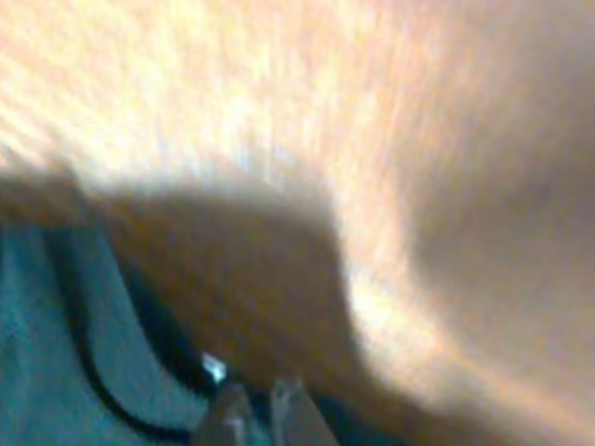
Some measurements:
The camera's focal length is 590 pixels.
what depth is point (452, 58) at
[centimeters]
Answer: about 14.7cm
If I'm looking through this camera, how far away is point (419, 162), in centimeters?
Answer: about 15.0cm
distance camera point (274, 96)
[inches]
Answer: about 6.0in
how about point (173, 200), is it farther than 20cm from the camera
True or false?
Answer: false
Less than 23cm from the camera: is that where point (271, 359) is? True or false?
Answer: true
